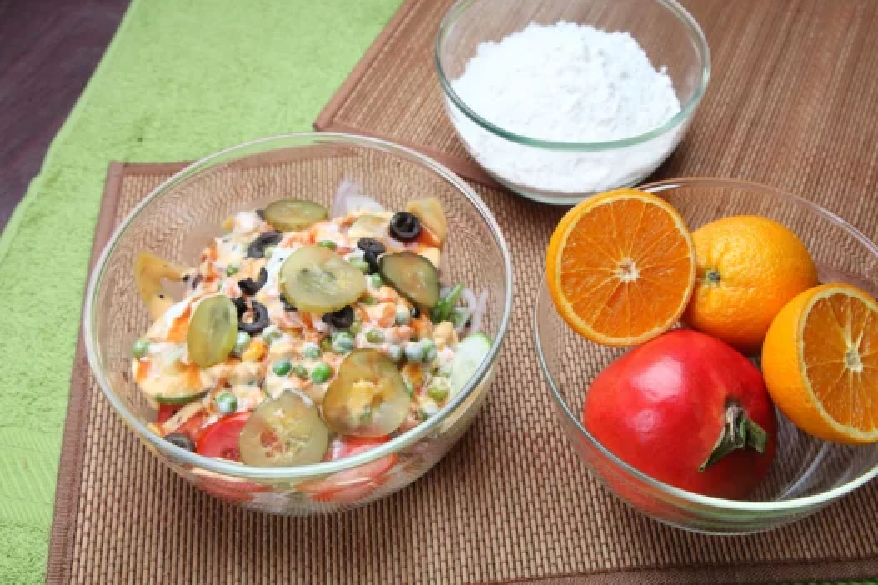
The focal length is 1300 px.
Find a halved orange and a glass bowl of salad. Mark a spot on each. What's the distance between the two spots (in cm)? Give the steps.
Halved orange: pixel (837, 365), depth: about 58.4 cm
Glass bowl of salad: pixel (300, 320), depth: about 62.1 cm
Gap across the image: about 24.8 cm
Depth gap = 62.1 - 58.4 = 3.7 cm
Distance = sqrt(gap across the image^2 + depth gap^2) = sqrt(24.8^2 + 3.7^2) = 25.1 cm
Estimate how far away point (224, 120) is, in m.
0.793
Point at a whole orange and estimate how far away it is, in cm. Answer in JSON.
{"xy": [745, 277], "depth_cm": 61.5}
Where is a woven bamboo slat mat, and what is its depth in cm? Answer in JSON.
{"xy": [462, 500], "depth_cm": 62.9}
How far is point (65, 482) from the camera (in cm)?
63.1
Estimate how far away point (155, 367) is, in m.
0.619
